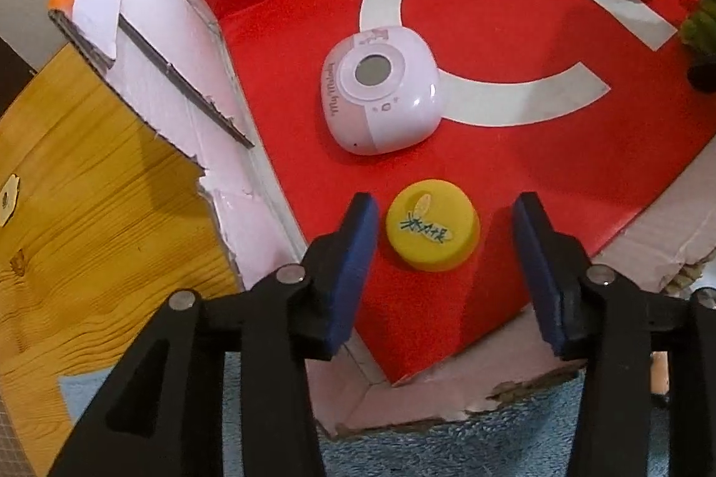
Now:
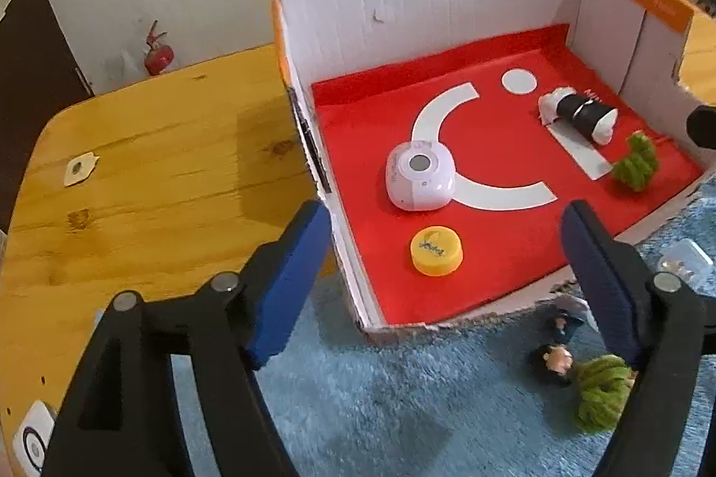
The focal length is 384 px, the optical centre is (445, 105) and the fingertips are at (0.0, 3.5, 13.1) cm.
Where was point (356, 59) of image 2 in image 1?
out of view
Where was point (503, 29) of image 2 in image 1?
out of view
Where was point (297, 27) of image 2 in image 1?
out of view
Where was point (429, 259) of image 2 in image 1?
[423, 249]
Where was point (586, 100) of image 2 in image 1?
out of view
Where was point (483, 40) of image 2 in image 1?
out of view
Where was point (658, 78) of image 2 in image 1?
out of view
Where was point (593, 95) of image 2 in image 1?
out of view
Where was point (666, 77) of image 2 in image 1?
out of view
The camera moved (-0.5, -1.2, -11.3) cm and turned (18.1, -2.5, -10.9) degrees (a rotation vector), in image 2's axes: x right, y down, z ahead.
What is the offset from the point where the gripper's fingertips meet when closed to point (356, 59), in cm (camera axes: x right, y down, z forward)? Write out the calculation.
Same point in image 1: out of view, so can't triangulate
Depth by eye ≈ 31.1 cm
Right of the camera ≈ -7.4 cm
Down from the camera ≈ -3.8 cm
Offset = (right, down, depth) − fingertips = (-7.4, -3.8, 31.1) − (0.0, 3.5, 13.1) = (-7.4, -7.3, 18.0) cm
Between the fingers? no
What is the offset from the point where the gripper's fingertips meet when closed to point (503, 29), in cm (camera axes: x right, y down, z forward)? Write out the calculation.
Same point in image 1: out of view, so can't triangulate
Depth by eye ≈ 35.7 cm
Right of the camera ≈ 5.6 cm
Down from the camera ≈ -7.2 cm
Offset = (right, down, depth) − fingertips = (5.6, -7.2, 35.7) − (0.0, 3.5, 13.1) = (5.6, -10.7, 22.6) cm
Between the fingers? no
